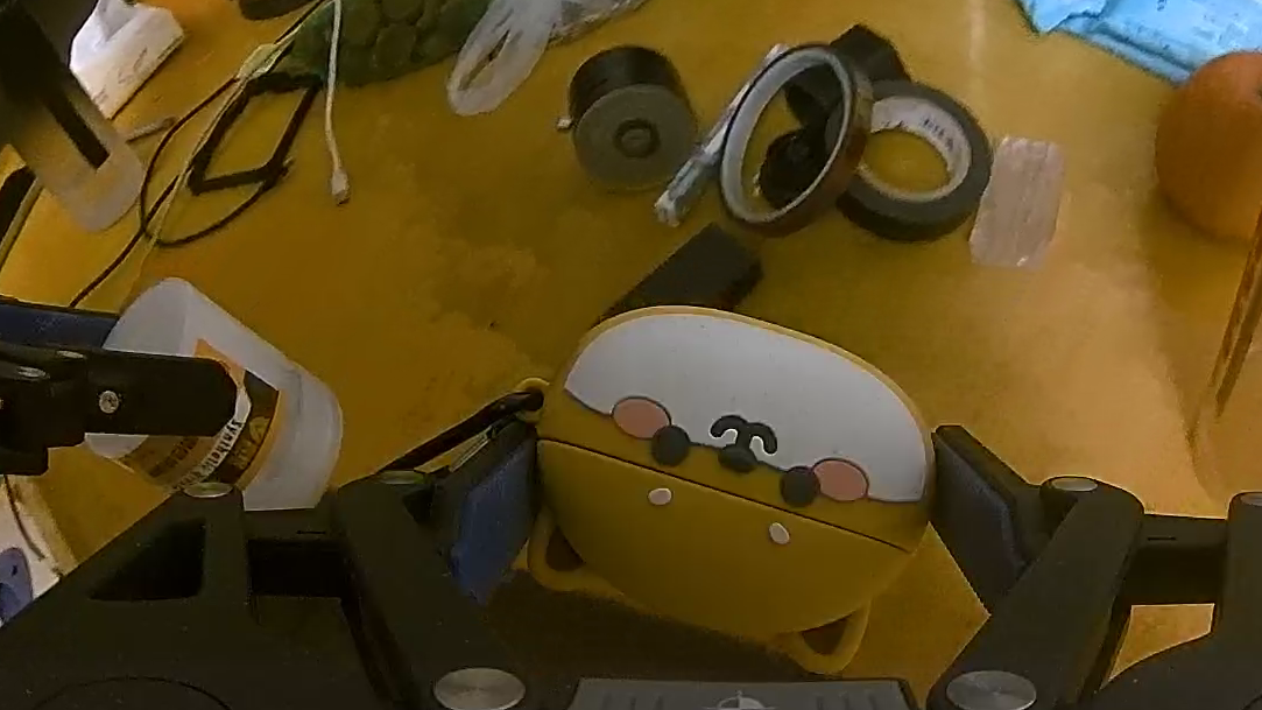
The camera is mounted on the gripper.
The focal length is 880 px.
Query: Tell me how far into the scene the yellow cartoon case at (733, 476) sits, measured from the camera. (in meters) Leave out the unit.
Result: 0.118
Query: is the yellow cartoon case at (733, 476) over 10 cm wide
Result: no
